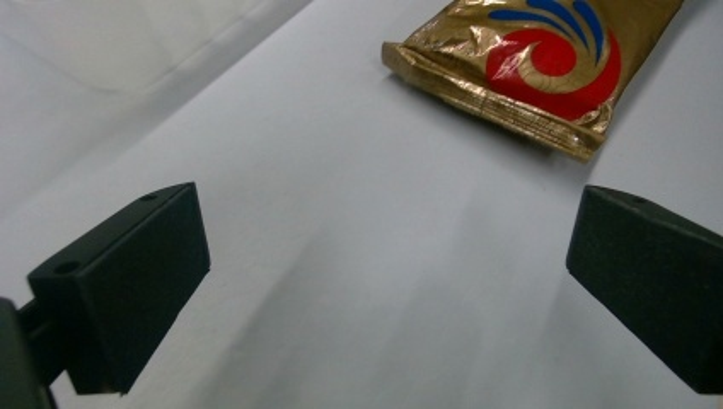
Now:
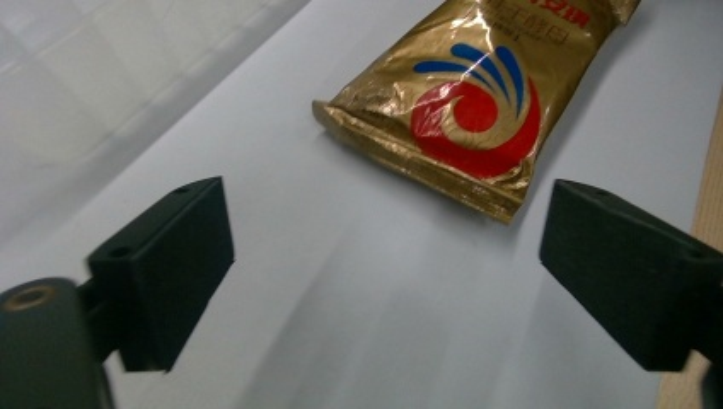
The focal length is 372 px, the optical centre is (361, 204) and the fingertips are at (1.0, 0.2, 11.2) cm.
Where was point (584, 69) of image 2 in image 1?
[667, 21]
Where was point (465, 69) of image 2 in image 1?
[543, 18]
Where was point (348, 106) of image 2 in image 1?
[421, 47]
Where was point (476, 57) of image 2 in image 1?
[553, 8]
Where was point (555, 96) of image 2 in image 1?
[636, 46]
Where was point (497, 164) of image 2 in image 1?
[574, 107]
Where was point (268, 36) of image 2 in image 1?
out of view
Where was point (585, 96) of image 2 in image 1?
[661, 53]
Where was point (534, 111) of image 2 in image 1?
[614, 59]
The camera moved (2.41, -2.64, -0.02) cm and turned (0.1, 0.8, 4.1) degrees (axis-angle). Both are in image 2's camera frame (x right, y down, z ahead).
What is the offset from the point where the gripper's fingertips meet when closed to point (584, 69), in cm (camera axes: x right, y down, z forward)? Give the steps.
Match in image 1: (667, 21)
Lens distortion: small
Without the rotation = (667, 21) rotated by (-0.1, -0.8, -4.1) degrees = (645, 3)
Parallax in y = 3 - 69 = -66 px
Pixels from centre = 3 - 204 = -201 px
Depth = (focal length × move down - pixels from centre × move ahead) / parallax = (372 × (-2.64) - (-201) × (-0.02)) / (-66) = (-982.08 - 4.02) / (-66) = -986.1 / (-66) = 14.9 cm
Right of the camera = (x - centre x) × depth / focal length = (584 - 361) × 14.9 / 372 = 8.9 cm
Down from the camera = (y - centre y) × depth / focal length = (69 - 204) × 14.9 / 372 = -5.4 cm
From the fingertips = (right, down, depth) - fingertips = (8.9, -5.4, 14.9) - (1.0, 0.2, 11.2) = (7.9, -5.6, 3.7) cm
If I closed now, would that point be between the fingertips? no
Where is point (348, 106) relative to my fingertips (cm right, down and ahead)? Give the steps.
Match in image 1: (421, 47)
Lens distortion: small
Without the rotation = (421, 47) rotated by (-0.1, -0.8, -4.1) degrees = (404, 44)
Parallax in y = 44 - 106 = -62 px
Pixels from centre = 44 - 204 = -160 px
Depth = (focal length × move down - pixels from centre × move ahead) / parallax = (372 × (-2.64) - (-160) × (-0.02)) / (-62) = (-982.08 - 3.2) / (-62) = -985.28 / (-62) = 15.9 cm
Right of the camera = (x - centre x) × depth / focal length = (348 - 361) × 15.9 / 372 = -0.6 cm
Down from the camera = (y - centre y) × depth / focal length = (106 - 204) × 15.9 / 372 = -4.2 cm
From the fingertips = (right, down, depth) - fingertips = (-0.6, -4.2, 15.9) - (1.0, 0.2, 11.2) = (-1.6, -4.4, 4.7) cm
If I closed now, would that point be between the fingertips? no
